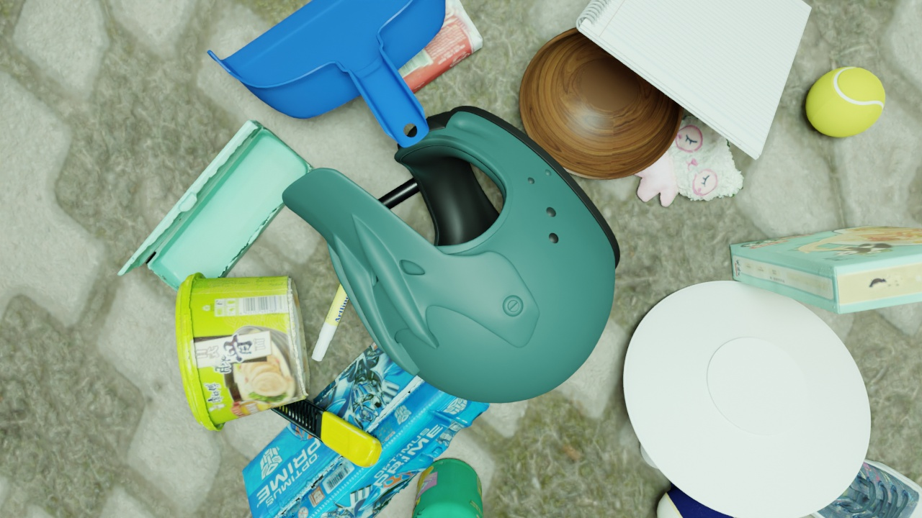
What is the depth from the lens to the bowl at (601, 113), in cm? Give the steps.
Edges: (526, 67), (656, 161)
Physical size parallel to the image plane ≈ 15.0 cm
Apparent size = √((656 - 526)² + (161 - 67)²) = 160 px
Focal length ≈ 660 px
Depth = focal length × physical size / apparent size = 660 × 15.0 / 160 = 61.9 cm
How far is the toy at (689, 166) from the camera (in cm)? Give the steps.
Edges: (635, 174), (741, 174)
Physical size parallel to the image plane ≈ 10.4 cm
Apparent size = 741 - 635 = 106 px
Depth = focal length × physical size / apparent size = 660 × 10.4 / 106 = 64.8 cm
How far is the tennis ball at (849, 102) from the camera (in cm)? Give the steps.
Edges: (805, 102), (884, 102)
Physical size parallel to the image plane ≈ 7.5 cm
Apparent size = 884 - 805 = 79 px
Depth = focal length × physical size / apparent size = 660 × 7.5 / 79 = 62.7 cm
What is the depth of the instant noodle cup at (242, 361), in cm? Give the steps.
Edges: (220, 277), (220, 429)
Physical size parallel to the image plane ≈ 14.2 cm
Apparent size = 429 - 277 = 152 px
Depth = focal length × physical size / apparent size = 660 × 14.2 / 152 = 61.7 cm
